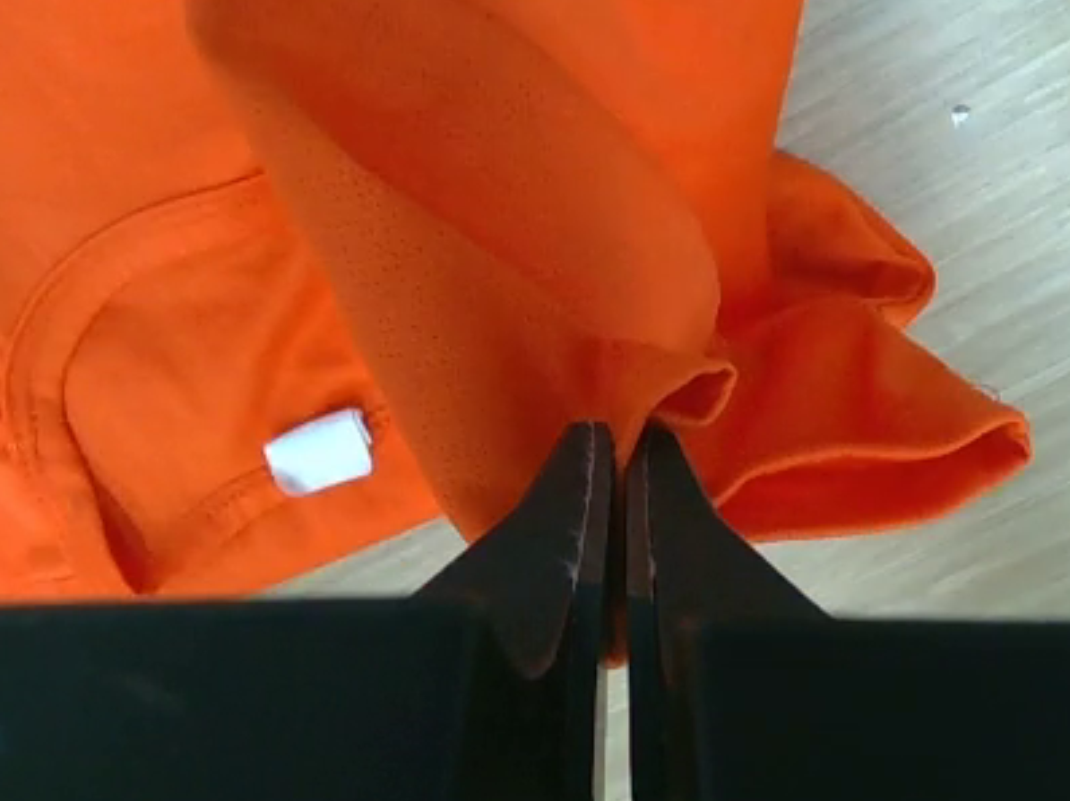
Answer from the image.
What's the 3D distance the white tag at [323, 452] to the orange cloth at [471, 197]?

About 120mm.

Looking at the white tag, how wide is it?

About 17mm.

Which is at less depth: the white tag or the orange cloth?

The orange cloth.

